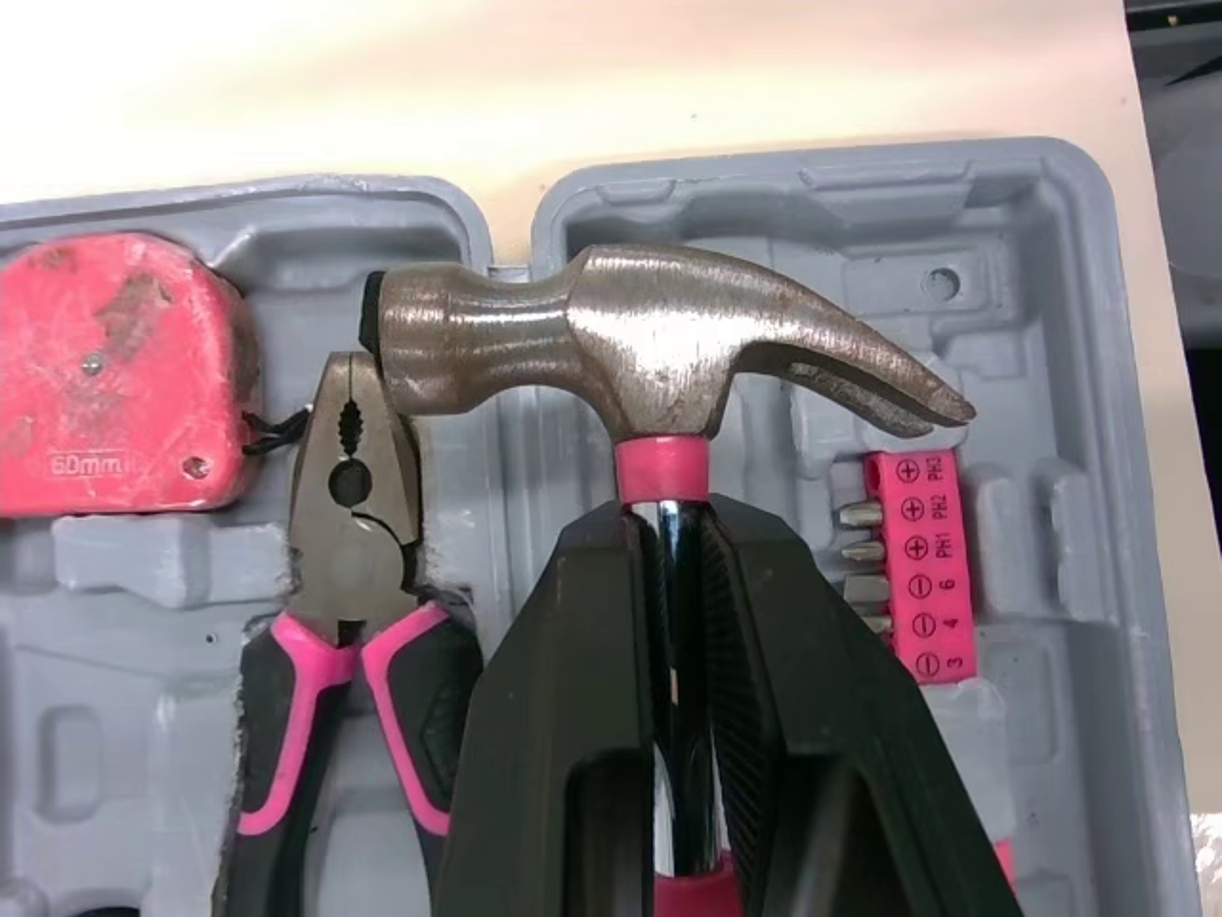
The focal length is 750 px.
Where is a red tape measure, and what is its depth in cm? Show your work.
Pixel: (115, 373)
Edge pixels: (128, 234), (128, 512)
Apparent size = 512 - 234 = 278 px
Real size ~ 5.8 cm
Distance from the camera = focal length * real size / apparent size = 750 * 5.8 / 278 = 15.6 cm
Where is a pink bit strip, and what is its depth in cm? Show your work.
Pixel: (915, 564)
Edge pixels: (909, 452), (938, 682)
Apparent size = sqrt((938 - 909)**2 + (682 - 452)**2) = 232 px
Real size ~ 4.6 cm
Distance from the camera = focal length * real size / apparent size = 750 * 4.6 / 232 = 14.9 cm
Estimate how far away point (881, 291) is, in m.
0.162
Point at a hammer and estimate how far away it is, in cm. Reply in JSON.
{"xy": [650, 344], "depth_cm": 9.2}
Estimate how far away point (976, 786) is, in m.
0.144
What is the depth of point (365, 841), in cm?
15.5
